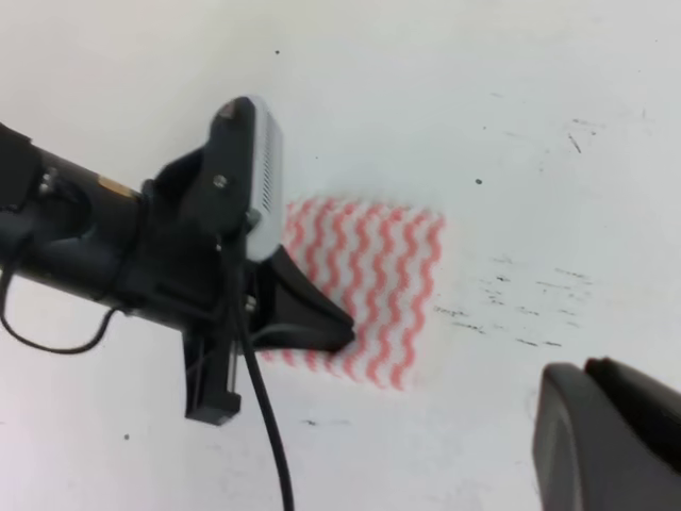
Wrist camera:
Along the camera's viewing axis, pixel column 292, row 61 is 45 centimeters out.
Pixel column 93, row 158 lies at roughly 47 centimeters from the camera.
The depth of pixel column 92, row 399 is 42 centimeters.
